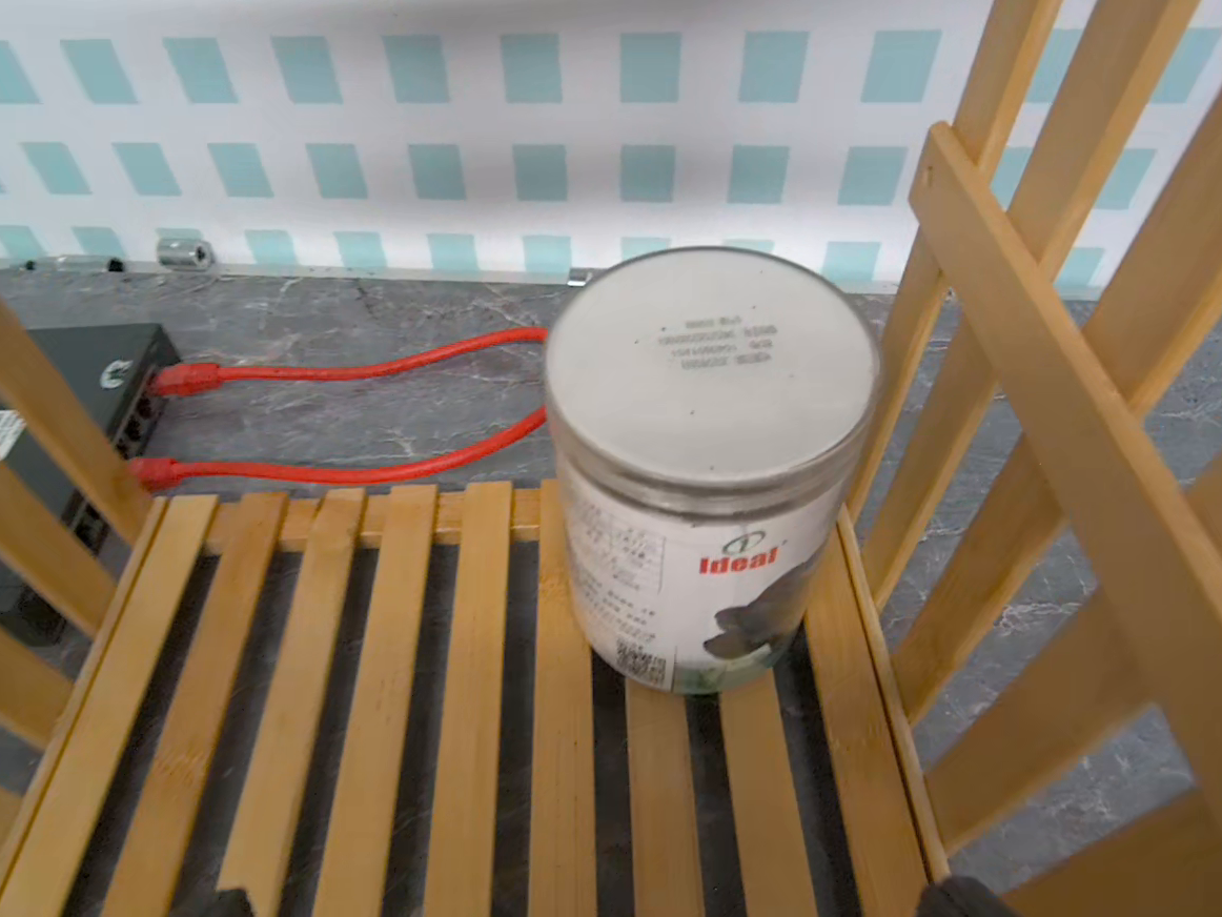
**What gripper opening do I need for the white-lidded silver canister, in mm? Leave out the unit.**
77

